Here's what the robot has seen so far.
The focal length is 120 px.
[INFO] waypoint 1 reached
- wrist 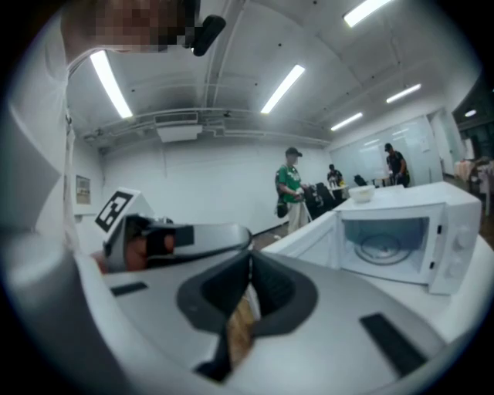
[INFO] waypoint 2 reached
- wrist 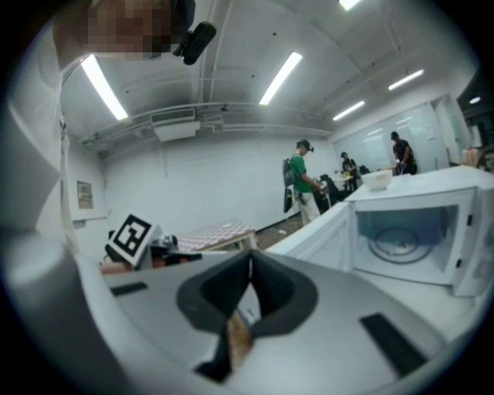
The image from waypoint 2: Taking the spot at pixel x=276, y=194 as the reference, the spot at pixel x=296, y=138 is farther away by 2 feet.
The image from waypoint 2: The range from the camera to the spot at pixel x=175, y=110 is 6 feet.
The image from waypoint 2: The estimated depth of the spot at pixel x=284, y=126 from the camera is 10 feet.
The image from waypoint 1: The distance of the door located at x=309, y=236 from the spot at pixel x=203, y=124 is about 10 feet.
